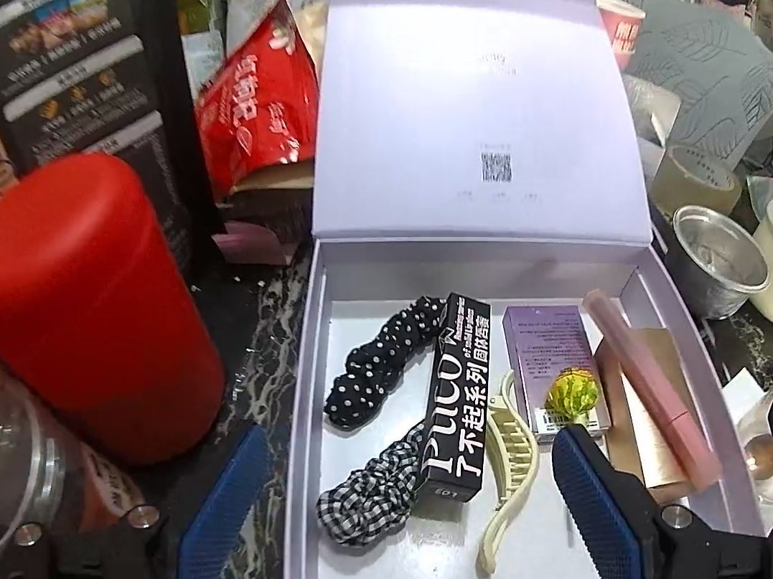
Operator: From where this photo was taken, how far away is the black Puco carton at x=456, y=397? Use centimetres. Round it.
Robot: Roughly 20 centimetres.
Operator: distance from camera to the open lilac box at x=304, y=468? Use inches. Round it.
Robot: Roughly 7 inches.
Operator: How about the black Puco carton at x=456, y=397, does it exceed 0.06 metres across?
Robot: No.
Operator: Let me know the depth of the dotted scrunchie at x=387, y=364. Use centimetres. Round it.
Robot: Roughly 24 centimetres.
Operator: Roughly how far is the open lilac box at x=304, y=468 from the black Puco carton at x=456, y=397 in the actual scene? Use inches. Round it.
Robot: Roughly 3 inches.
